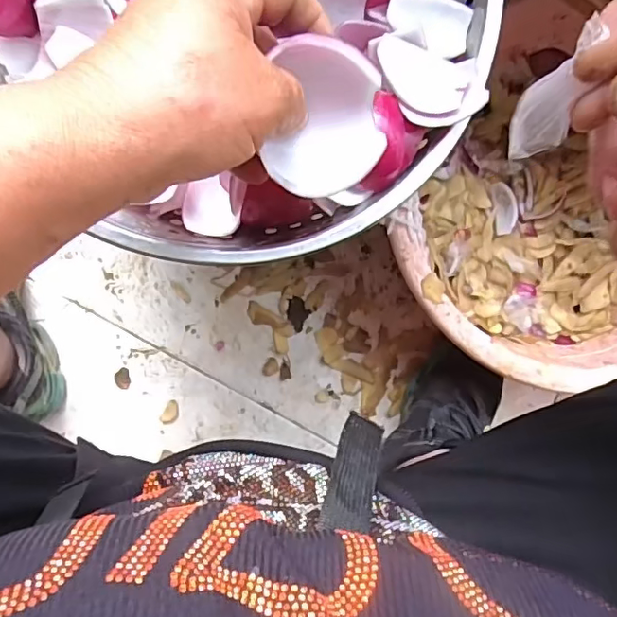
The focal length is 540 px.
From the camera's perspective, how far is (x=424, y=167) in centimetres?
33.6

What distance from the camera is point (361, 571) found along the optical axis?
0.173 metres

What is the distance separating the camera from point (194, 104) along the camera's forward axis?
182 millimetres

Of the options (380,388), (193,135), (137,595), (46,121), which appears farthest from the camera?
(380,388)

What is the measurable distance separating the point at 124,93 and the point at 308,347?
0.489 metres

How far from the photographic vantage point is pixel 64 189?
0.559 ft

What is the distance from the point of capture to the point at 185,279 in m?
0.625

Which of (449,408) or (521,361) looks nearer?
(521,361)

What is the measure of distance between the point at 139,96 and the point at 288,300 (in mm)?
468

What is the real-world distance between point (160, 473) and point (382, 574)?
0.160m

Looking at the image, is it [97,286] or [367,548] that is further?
[97,286]

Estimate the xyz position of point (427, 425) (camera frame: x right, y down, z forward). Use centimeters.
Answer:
(12.8, 12.6, 58.7)

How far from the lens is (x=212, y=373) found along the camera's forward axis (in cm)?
63.1

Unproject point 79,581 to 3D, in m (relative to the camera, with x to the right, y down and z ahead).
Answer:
(-0.061, 0.072, 0.144)

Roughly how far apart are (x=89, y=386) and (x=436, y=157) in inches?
18.23

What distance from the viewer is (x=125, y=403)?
61.6 cm

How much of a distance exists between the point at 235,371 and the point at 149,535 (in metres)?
0.473

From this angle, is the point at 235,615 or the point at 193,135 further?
the point at 193,135

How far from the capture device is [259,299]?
25.08 inches

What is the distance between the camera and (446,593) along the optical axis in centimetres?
16.6

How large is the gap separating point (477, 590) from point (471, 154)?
508 millimetres

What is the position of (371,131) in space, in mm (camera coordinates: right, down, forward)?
(30, -85, 260)

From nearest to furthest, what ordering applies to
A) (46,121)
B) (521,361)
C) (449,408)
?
(46,121), (521,361), (449,408)
